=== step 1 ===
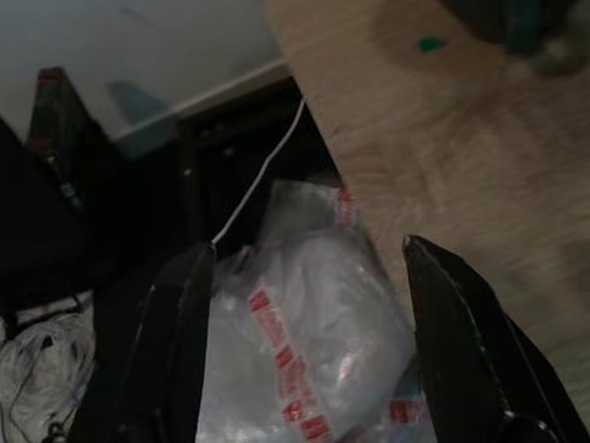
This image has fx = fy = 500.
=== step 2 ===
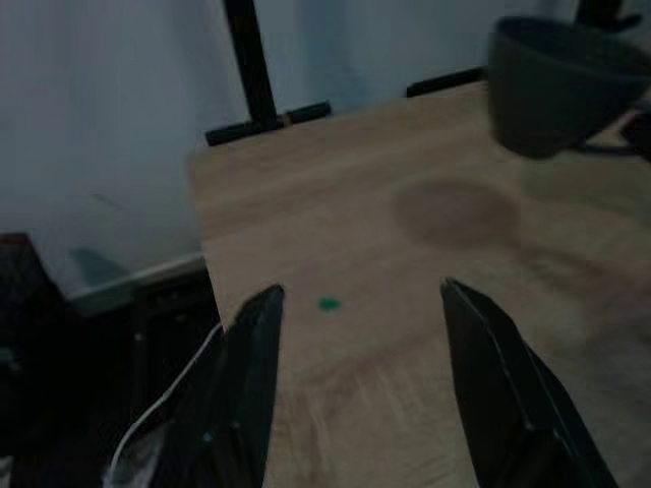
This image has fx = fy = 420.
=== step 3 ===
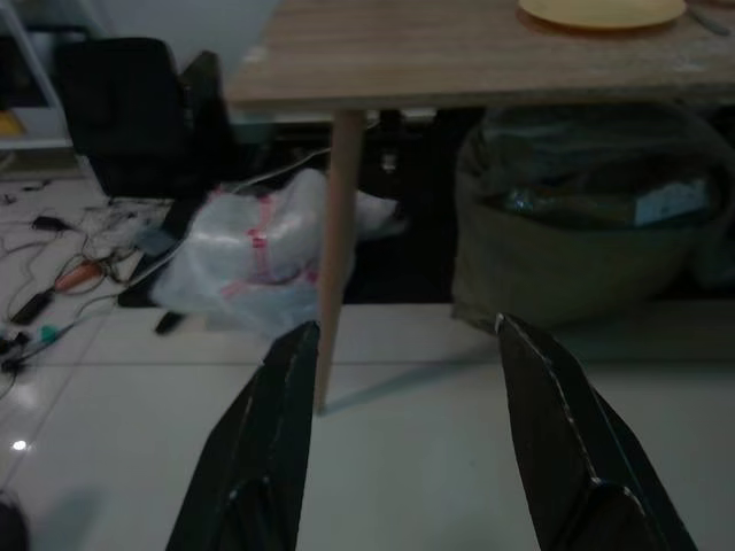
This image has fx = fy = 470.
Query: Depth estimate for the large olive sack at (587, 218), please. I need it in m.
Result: About 0.837m
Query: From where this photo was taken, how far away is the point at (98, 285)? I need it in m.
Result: About 1.292m
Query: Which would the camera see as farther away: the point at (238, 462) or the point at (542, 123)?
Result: The point at (542, 123)
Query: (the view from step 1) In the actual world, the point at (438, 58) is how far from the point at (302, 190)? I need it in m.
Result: About 0.741m
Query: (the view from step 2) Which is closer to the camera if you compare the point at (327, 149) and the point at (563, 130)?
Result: The point at (563, 130)
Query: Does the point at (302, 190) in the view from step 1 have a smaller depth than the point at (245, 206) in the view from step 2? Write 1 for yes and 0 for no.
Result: 0
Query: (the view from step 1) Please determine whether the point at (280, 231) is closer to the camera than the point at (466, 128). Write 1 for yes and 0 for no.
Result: 0
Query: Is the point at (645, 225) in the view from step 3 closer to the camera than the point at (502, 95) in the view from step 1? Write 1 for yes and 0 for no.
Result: 0
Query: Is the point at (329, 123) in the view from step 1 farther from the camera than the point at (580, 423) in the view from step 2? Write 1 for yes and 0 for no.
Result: 1
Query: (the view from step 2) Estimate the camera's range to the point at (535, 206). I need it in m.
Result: About 0.348m
